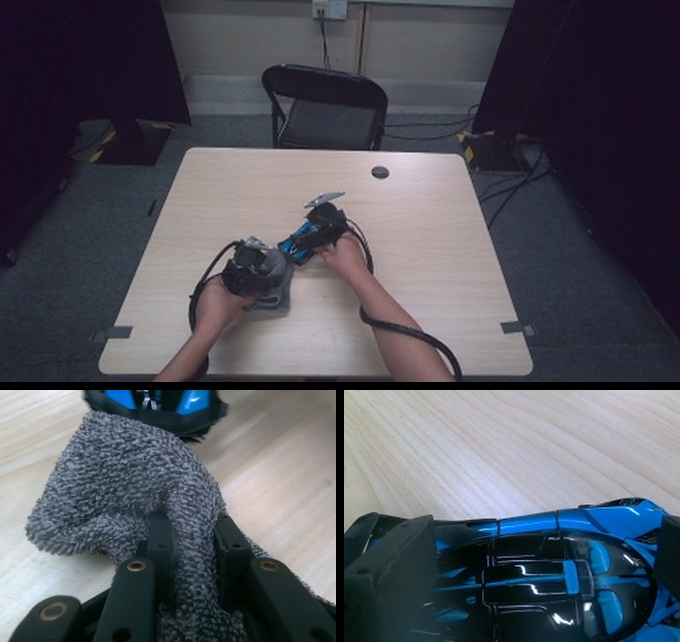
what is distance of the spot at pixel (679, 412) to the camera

Approximately 161 mm

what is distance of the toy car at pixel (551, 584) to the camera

Approximately 90 mm

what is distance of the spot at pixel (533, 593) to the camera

Approximately 89 mm

